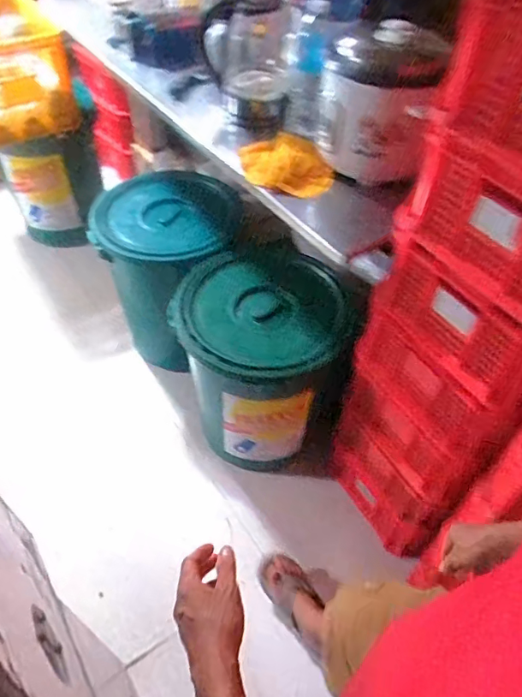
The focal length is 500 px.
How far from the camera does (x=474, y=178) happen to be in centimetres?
68.6

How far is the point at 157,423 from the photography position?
5.019 ft

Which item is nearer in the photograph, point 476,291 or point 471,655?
point 471,655

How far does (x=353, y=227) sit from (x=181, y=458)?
80.5 cm

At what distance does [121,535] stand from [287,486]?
48.5 cm

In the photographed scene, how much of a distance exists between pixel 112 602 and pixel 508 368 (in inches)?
42.27

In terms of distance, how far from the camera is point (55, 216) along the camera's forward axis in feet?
6.227

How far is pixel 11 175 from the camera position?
5.674 ft

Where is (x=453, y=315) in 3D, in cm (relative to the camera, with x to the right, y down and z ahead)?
(31.7, -5.4, 82.6)

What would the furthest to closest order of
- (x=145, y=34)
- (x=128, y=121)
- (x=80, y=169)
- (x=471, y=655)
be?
(x=128, y=121), (x=80, y=169), (x=145, y=34), (x=471, y=655)

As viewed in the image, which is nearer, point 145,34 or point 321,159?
point 321,159

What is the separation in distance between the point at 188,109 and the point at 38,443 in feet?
3.635

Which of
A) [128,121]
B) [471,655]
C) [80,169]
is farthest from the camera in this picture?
[128,121]

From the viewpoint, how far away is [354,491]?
4.605 feet

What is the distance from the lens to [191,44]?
1.236m

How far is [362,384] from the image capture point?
3.739 ft

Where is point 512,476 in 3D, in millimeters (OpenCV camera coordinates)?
(403, 205, 803)

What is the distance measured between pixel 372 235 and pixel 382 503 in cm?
66.9

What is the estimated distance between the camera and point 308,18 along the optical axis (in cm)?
100.5

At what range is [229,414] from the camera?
4.139 feet

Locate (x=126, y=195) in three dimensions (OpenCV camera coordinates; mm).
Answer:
(-396, -449, 1470)

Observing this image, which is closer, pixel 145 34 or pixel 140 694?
pixel 140 694

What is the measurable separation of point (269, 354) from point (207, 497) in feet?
1.633
